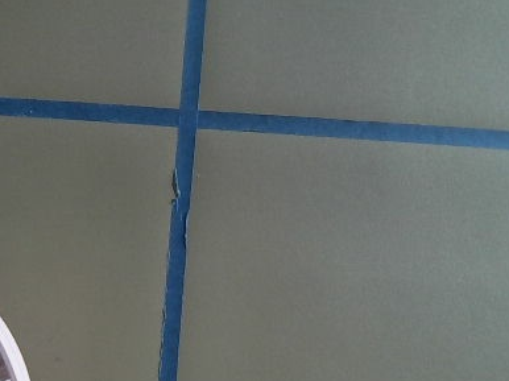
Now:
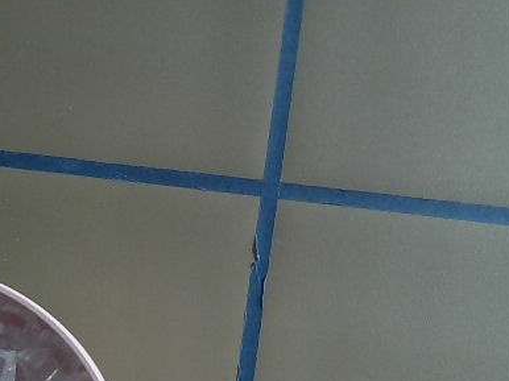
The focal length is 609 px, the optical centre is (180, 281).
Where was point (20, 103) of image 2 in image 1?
out of view
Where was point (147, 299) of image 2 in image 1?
[62, 244]
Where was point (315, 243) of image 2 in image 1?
[238, 174]
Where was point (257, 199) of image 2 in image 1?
[175, 130]
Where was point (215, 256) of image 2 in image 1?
[133, 193]
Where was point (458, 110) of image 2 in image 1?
[382, 23]
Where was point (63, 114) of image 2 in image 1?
out of view
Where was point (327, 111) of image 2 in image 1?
[244, 30]
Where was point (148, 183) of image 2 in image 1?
[55, 118]
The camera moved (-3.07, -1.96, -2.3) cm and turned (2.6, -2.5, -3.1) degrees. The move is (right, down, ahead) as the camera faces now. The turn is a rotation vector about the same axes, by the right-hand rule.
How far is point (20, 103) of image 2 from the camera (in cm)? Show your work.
In image 1: out of view, so can't triangulate
Depth ≈ 37.7 cm
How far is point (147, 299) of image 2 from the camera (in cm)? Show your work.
In image 1: (62, 244)
Lens distortion: small
Corrected for the turn = (62, 244) rotated by (-2.6, 2.5, 3.1) degrees = (91, 266)
Parallax in x = 91 - 147 = -56 px
Pixels from centre = 91 - 180 = -89 px
Depth = (focal length * move right - pixels from centre * move ahead) / parallax = (609 * (-3.07) - (-89) * (-2.3)) / (-56) = (-1869.63 - 204.7) / (-56) = -2074.33 / (-56) = 37.0 cm
